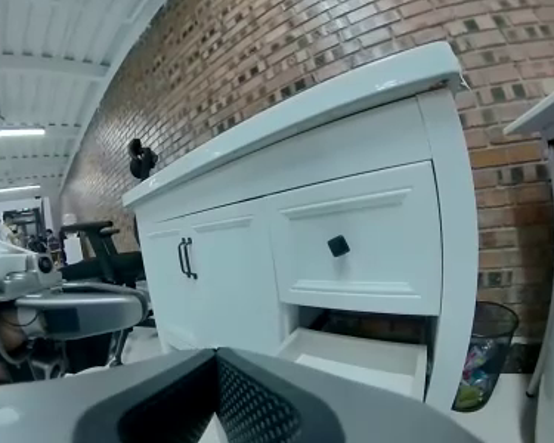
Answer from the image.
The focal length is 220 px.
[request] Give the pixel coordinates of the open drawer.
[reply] 364,362
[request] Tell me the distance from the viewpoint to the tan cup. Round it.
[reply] I can't find the tan cup in this picture.
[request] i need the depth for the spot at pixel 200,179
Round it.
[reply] Maybe 55 cm.
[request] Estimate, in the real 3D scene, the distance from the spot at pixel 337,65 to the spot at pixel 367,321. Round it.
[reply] It's about 93 cm.
